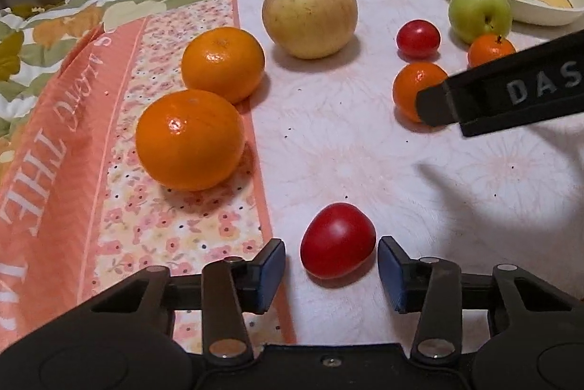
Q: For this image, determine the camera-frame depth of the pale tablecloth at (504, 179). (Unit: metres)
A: 0.188 m
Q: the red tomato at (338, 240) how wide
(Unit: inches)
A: 1.4 in
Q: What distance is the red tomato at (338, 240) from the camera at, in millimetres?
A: 143 mm
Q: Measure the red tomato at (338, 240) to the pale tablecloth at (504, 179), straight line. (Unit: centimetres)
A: 10.9 cm
